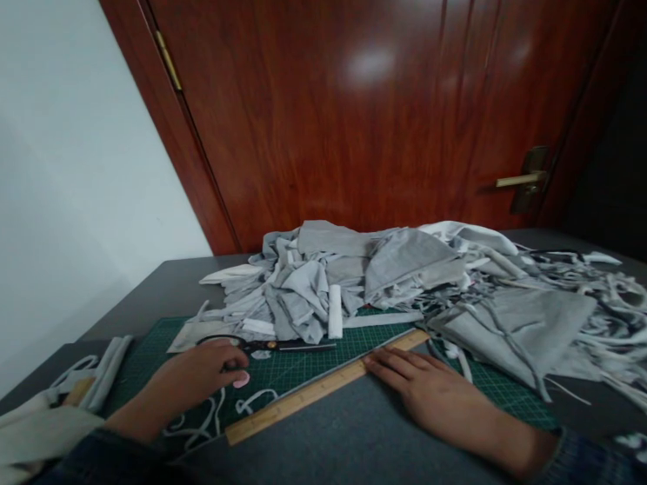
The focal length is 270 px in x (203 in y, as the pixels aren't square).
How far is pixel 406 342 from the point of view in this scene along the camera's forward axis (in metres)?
0.419

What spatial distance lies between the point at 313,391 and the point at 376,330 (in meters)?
0.162

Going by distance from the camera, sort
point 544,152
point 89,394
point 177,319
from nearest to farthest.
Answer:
point 89,394
point 177,319
point 544,152

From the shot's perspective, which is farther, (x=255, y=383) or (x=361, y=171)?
(x=361, y=171)

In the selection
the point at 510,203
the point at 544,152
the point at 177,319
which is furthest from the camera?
the point at 510,203

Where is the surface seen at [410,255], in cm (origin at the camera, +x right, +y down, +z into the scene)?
(16.2, 3.3, 52.7)

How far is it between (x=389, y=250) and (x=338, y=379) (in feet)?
1.005

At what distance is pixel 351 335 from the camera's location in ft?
1.472

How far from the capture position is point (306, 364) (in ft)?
1.321

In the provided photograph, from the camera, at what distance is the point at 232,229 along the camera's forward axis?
805mm

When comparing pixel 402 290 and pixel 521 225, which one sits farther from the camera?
pixel 521 225

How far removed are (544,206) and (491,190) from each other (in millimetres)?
158

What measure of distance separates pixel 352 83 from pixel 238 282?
650mm

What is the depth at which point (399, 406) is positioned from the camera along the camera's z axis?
0.324m

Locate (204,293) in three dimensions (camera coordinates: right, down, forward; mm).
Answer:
(-276, 157, 615)

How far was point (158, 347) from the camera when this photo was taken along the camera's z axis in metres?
0.445

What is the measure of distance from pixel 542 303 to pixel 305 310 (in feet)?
1.194

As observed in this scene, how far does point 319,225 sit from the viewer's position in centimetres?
69.2

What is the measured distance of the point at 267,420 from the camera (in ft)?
1.036

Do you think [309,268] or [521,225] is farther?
[521,225]

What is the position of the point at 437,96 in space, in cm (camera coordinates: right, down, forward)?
(25.9, -44.7, 66.4)

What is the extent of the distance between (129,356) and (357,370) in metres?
0.370

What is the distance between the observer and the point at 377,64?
622 millimetres
